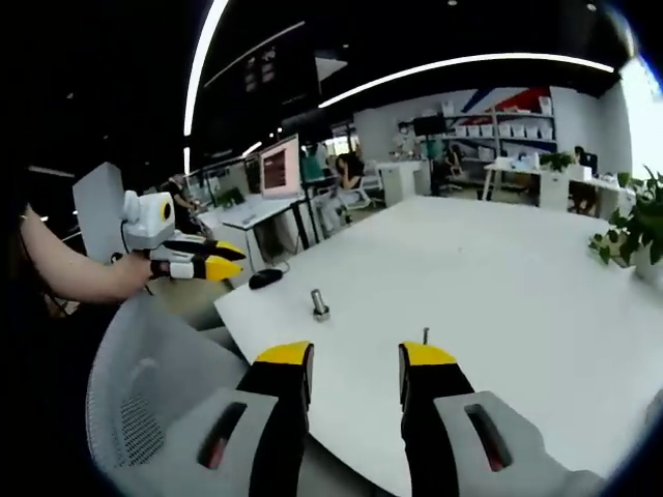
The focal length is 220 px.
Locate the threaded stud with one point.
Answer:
(425, 337)

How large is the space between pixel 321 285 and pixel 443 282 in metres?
0.307

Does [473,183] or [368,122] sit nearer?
[473,183]

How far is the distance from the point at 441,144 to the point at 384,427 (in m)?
5.706

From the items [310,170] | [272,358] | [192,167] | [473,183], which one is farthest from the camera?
[473,183]

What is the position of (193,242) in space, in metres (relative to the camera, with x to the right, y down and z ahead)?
(-0.227, -0.007, 0.266)

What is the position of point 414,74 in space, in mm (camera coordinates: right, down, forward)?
(1689, -4337, 3999)

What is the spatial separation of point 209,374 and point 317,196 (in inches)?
100.92

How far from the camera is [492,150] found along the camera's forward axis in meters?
3.872

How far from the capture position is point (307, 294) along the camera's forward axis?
537 mm

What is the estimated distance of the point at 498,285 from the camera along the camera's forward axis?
0.403 metres

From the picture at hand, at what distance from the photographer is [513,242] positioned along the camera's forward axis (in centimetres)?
54.6

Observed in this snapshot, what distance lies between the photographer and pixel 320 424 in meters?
0.226

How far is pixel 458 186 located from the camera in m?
4.242

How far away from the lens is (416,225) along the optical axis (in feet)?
2.743

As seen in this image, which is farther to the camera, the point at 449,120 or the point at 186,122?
the point at 449,120

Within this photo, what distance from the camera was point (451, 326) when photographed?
34.5 centimetres

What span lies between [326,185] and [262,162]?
5.704 feet
